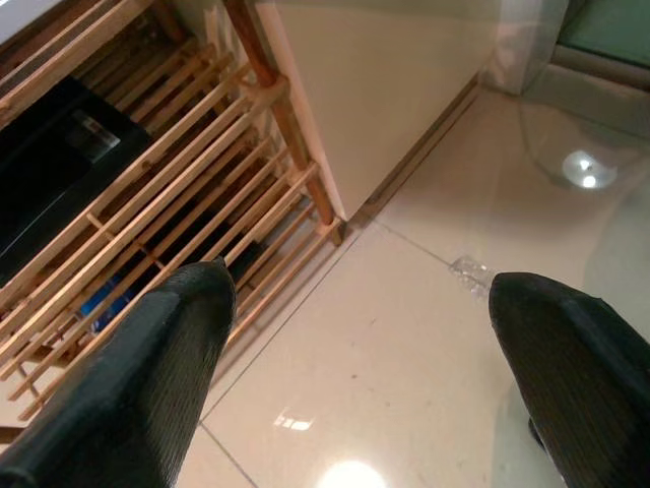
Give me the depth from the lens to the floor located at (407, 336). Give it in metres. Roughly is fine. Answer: 0.79 meters from the camera.
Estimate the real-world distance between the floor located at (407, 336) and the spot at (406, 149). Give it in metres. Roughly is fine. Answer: approx 0.39 meters
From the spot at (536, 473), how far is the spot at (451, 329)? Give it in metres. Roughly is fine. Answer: Around 0.26 meters.
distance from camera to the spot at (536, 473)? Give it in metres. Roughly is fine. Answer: Maybe 0.66 meters.
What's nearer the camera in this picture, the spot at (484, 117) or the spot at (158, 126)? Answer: That's the spot at (158, 126).
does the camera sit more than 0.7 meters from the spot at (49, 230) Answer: nope
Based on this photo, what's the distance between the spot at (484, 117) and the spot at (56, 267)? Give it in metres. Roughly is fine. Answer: Close to 0.89 meters.
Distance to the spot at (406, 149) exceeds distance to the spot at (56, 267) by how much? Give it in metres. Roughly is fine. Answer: Around 0.37 meters deeper.
